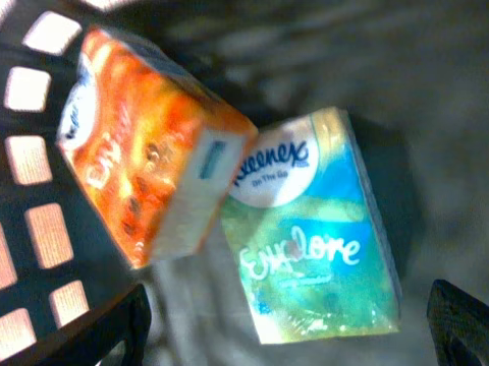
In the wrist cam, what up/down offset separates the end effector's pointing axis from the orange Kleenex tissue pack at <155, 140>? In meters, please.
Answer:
0.043 m up.
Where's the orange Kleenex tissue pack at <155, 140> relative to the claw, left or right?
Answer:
Left.
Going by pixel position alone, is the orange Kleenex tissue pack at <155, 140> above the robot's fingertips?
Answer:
Yes.
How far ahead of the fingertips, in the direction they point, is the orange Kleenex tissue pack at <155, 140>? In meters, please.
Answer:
Approximately 0.015 m.
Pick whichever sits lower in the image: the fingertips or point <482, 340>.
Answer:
Point <482, 340>.
